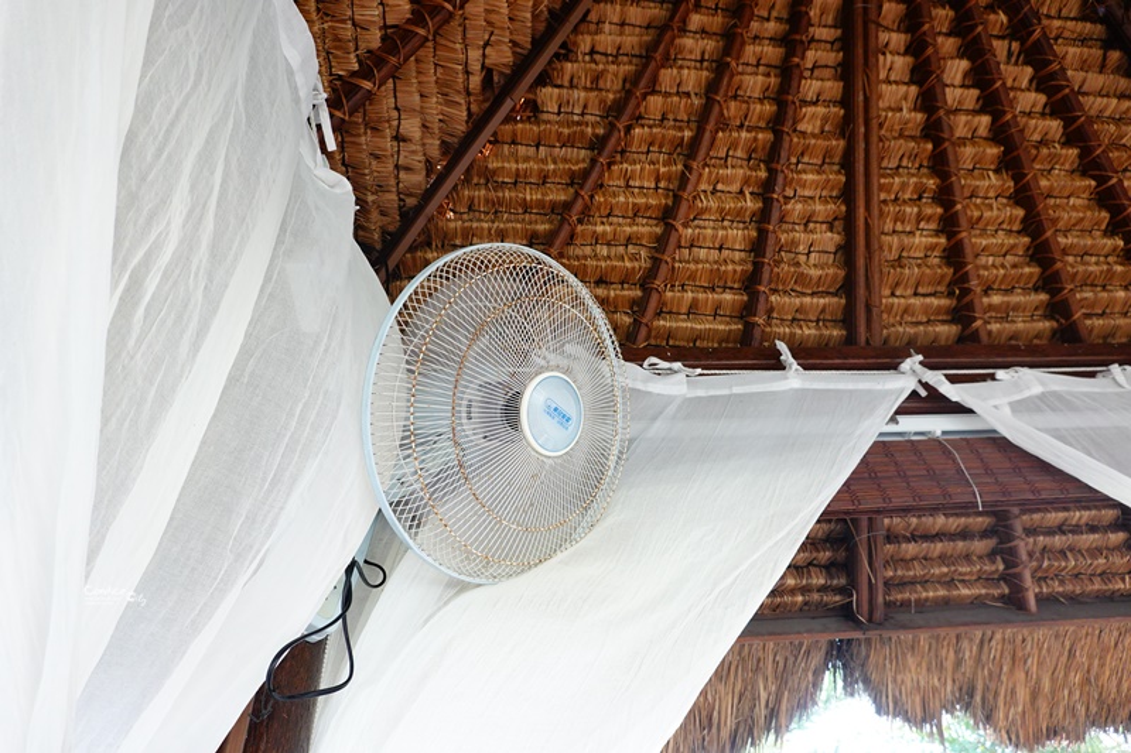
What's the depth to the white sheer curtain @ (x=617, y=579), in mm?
Roughly 1783 mm.
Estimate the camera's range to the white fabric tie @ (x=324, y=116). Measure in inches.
I'd say 69.2 in.
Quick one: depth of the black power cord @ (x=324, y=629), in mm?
1650 mm from the camera.
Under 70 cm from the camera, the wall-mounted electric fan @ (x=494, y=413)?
No
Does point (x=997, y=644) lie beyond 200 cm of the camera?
Yes
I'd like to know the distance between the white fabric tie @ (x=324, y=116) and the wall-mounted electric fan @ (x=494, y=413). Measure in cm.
That's roughly 52.0 cm.
